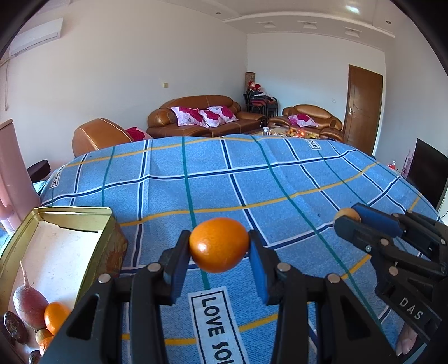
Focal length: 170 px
width of the large orange @ 220,240: 4 cm
